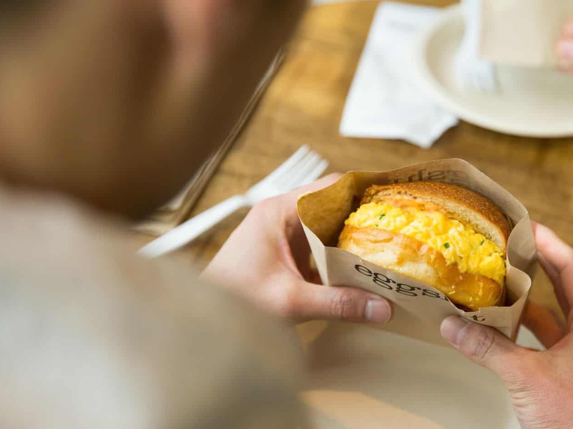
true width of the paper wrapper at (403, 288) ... 14.4 cm
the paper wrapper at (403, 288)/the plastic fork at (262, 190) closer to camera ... the paper wrapper
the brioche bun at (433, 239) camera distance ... 66.1 cm
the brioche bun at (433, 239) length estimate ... 9.6 cm
